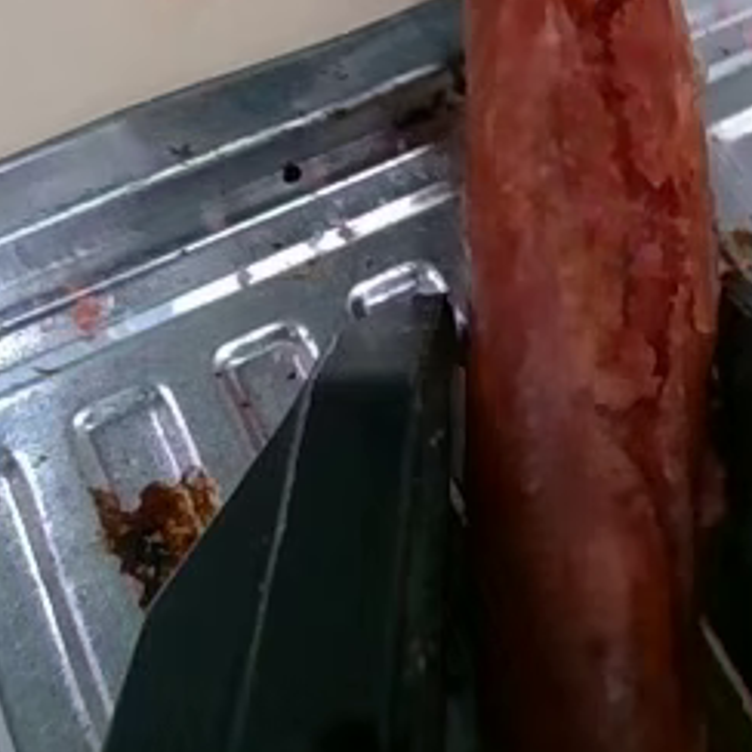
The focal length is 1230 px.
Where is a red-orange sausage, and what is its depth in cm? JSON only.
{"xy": [577, 266], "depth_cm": 8.4}
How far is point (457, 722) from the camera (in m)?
0.081
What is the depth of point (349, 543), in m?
0.064
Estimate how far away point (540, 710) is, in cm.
7.6
